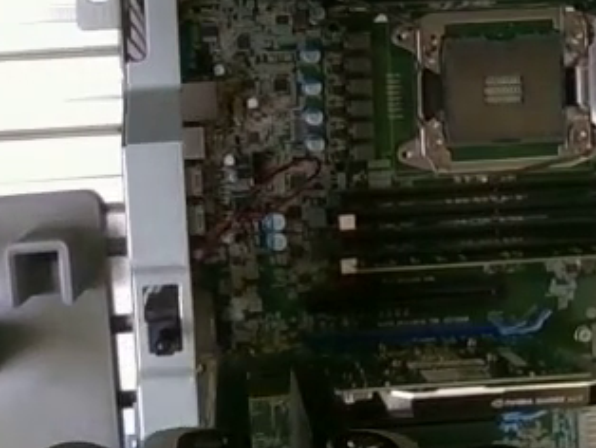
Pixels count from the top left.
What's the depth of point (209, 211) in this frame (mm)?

Somewhere near 353 millimeters.

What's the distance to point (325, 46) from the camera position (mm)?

Depth: 353 millimeters.

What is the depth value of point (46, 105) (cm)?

Approximately 36.3 centimeters.

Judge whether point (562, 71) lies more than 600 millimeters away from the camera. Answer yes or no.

no

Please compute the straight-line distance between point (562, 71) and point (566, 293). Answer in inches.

Roughly 4.2 inches in a straight line.

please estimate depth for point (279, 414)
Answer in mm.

Point (279, 414) sits about 368 millimeters away.

